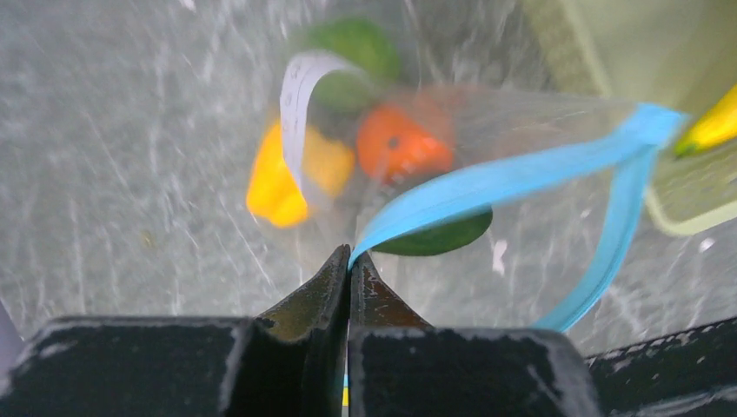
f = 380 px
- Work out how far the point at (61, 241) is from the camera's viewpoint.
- approx. 38.0cm
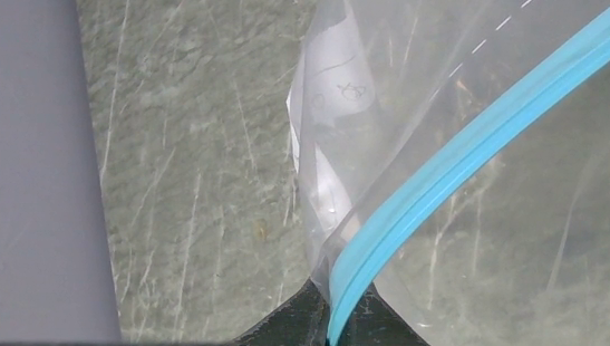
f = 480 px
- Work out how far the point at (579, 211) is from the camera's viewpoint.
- approx. 29.7cm
